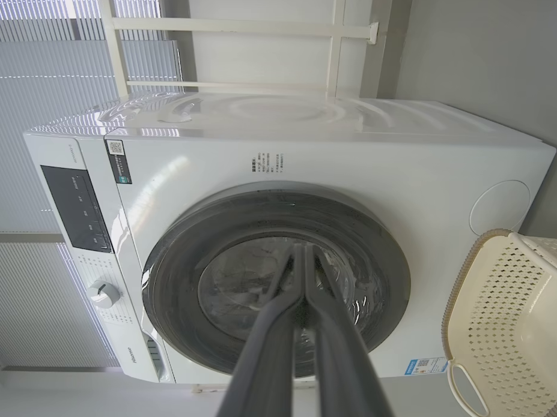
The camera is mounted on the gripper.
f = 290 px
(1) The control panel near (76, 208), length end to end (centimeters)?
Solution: About 14.7 centimeters.
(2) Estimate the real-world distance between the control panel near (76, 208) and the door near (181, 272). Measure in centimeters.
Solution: About 19.4 centimeters.
